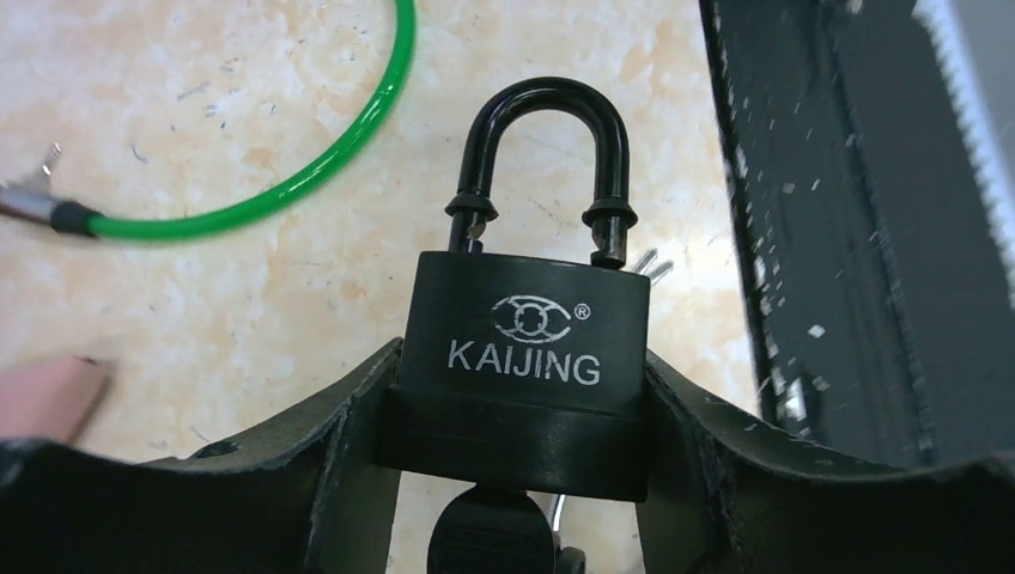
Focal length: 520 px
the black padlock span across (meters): 0.050
